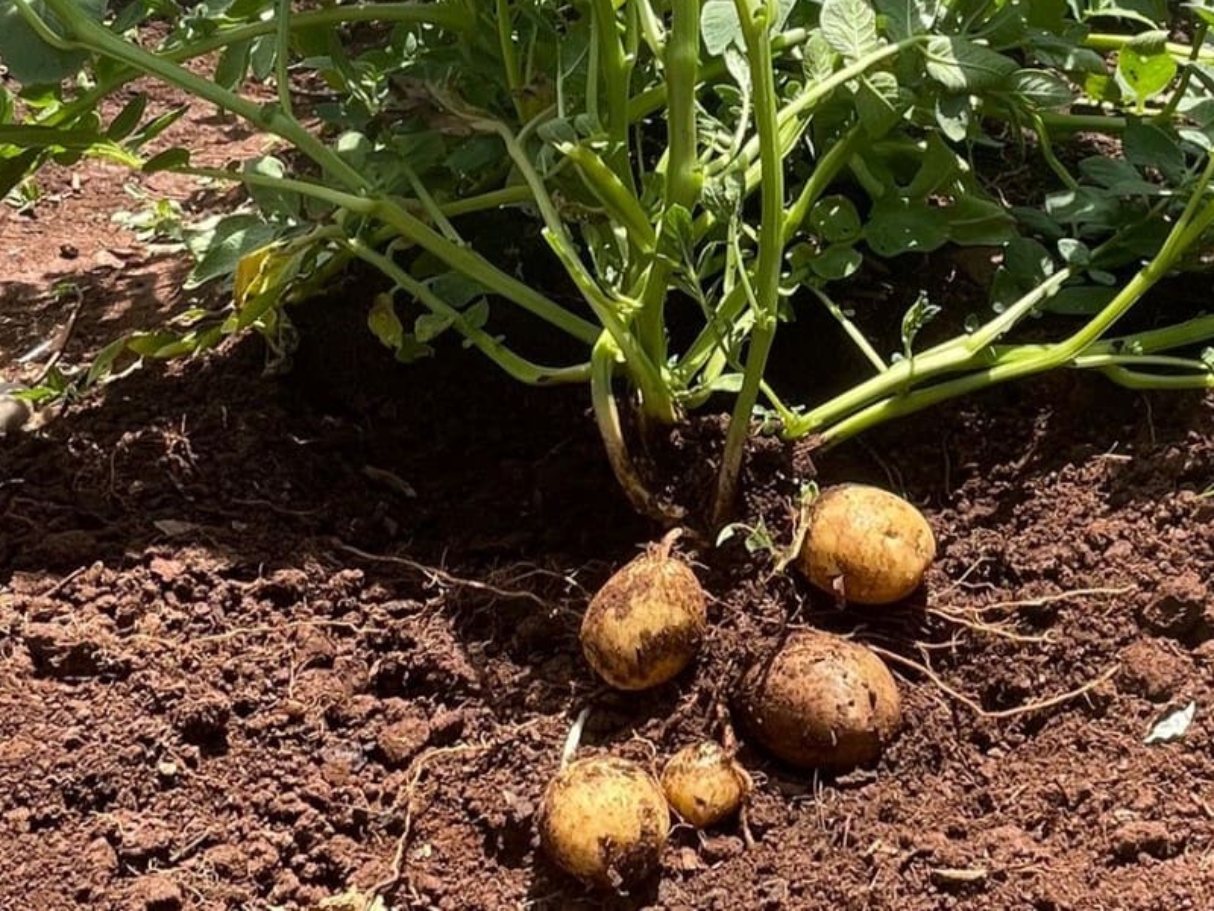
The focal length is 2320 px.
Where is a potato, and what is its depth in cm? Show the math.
Location: (821, 702)
Edges: (742, 691), (899, 712)
Size in the image = √((899 - 742)² + (712 - 691)²) = 158 px
Actual size ≈ 5.6 cm
Depth = focal length · actual size / size in the image = 2320 · 5.6 / 158 = 82.2 cm
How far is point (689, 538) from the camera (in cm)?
88.9
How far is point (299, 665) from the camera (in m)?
0.851
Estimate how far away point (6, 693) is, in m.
0.829
